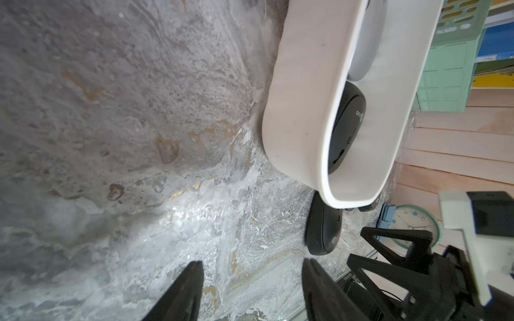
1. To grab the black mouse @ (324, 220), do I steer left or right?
Right.
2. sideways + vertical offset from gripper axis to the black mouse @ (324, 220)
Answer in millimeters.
Right 87mm; down 68mm.
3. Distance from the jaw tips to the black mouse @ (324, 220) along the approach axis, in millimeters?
104mm.
